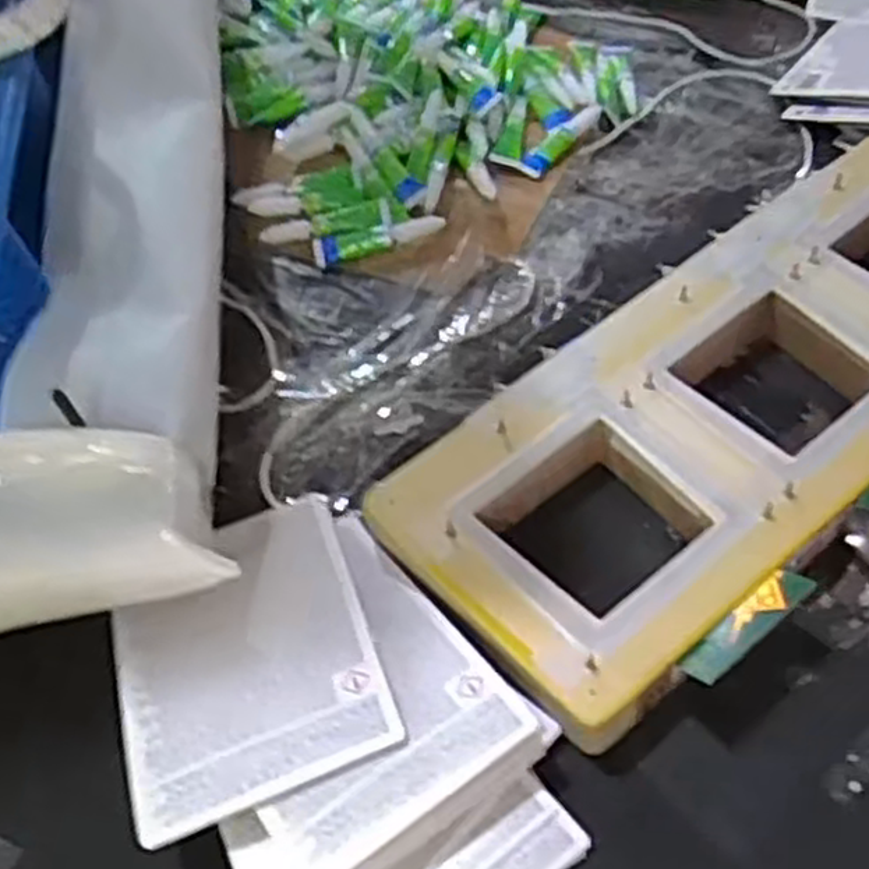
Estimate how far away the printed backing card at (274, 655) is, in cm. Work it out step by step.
Edge pixels: (124, 766), (386, 677)
Real span ≈ 13.1 cm
Apparent span = sqrt((386 - 124)^2 + (766 - 677)^2) = 277 px
Focal length ≈ 1000 px
Depth = focal length * real span / apparent span = 1000 * 13.1 / 277 = 47.3 cm
